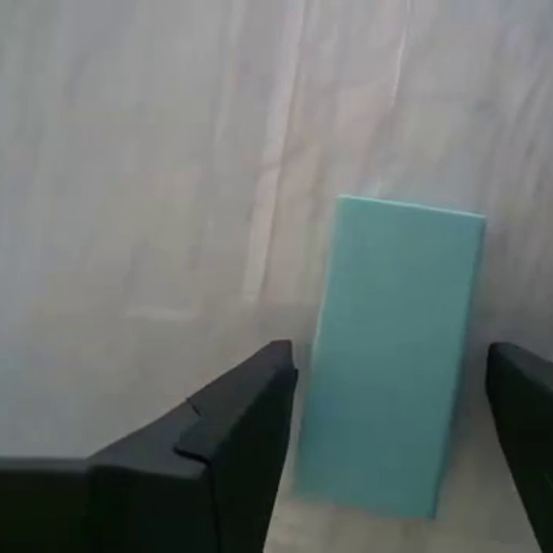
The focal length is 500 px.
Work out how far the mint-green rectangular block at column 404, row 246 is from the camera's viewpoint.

Close to 9.2 centimeters.

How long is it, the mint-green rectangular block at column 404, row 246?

Looks like 5.7 centimeters.

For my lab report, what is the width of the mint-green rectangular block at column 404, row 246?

2.8 centimeters wide.

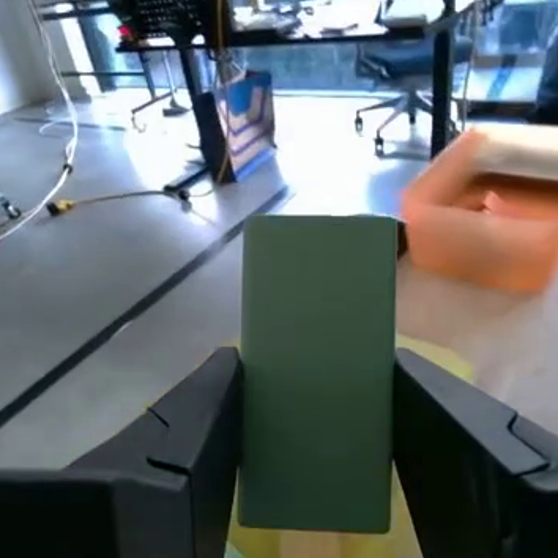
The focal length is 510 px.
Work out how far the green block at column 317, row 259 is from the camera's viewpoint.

Close to 9.4 centimeters.

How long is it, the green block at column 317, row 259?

Looks like 5.7 centimeters.

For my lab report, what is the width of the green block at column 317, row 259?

2.7 centimeters wide.

